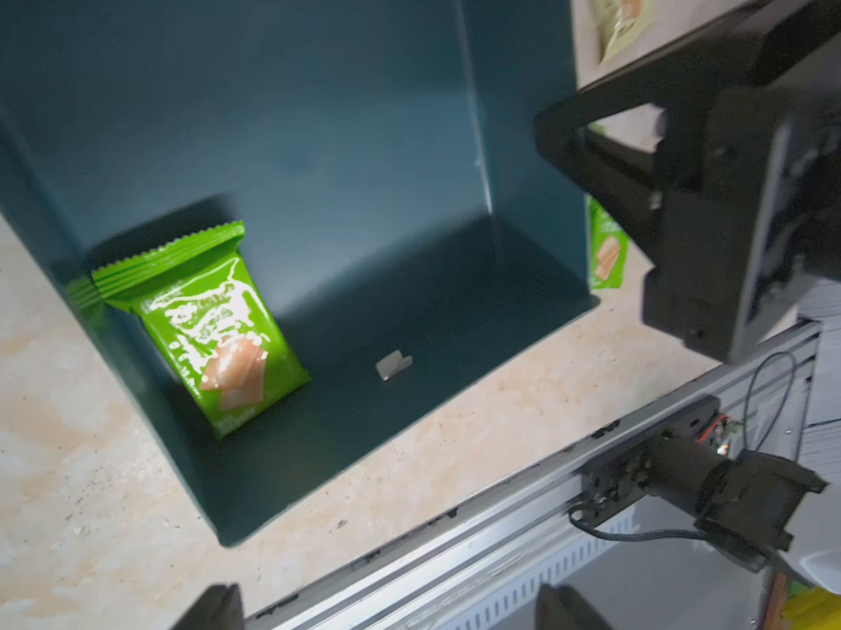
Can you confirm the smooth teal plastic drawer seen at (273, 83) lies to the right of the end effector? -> No
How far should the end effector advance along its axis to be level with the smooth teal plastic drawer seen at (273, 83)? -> About 15.9 cm
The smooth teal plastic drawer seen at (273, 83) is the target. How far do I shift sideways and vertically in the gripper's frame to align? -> Left by 4.3 cm; up by 8.9 cm
